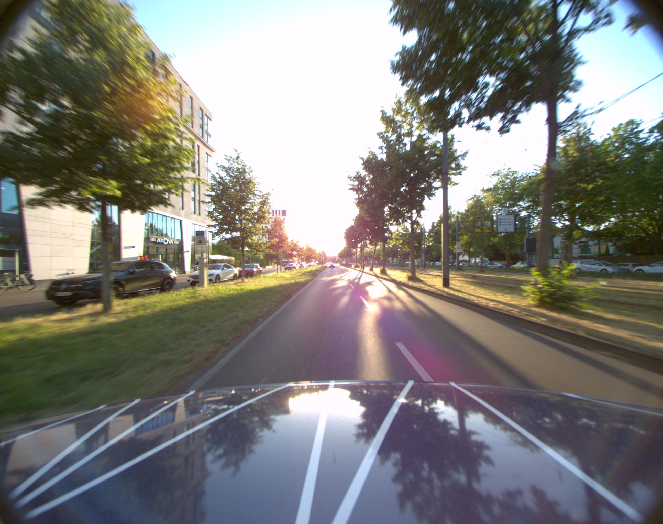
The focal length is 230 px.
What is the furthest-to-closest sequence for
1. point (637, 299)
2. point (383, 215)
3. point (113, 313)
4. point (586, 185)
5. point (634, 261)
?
1. point (634, 261)
2. point (383, 215)
3. point (586, 185)
4. point (637, 299)
5. point (113, 313)

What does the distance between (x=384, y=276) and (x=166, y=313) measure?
16.7 m

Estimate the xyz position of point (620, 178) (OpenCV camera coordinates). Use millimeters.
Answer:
(26324, -7878, 21336)

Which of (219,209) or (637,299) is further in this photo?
(219,209)

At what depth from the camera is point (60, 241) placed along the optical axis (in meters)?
16.5

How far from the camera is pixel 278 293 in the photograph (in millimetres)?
11168

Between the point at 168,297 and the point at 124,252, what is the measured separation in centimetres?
1698

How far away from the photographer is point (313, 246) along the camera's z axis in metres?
66.4

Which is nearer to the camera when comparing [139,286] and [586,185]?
[139,286]

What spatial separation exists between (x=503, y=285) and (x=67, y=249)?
29416 mm

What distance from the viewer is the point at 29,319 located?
22.7 feet

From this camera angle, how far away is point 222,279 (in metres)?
16.6

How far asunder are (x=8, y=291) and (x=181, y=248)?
62.2ft

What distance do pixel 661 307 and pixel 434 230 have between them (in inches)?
1137

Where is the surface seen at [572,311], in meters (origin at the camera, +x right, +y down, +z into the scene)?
(5.86, 1.14, 5.69)

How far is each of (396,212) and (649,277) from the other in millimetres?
21067

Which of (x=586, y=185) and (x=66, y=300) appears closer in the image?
(x=66, y=300)

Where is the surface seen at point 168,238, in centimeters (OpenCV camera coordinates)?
(-1934, -301, 2738)

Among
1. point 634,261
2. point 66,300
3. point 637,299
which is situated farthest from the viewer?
point 634,261

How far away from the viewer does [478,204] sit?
2585 centimetres

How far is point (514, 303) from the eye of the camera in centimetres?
796

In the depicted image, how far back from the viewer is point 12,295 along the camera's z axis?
11370 millimetres

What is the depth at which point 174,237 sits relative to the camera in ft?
93.5
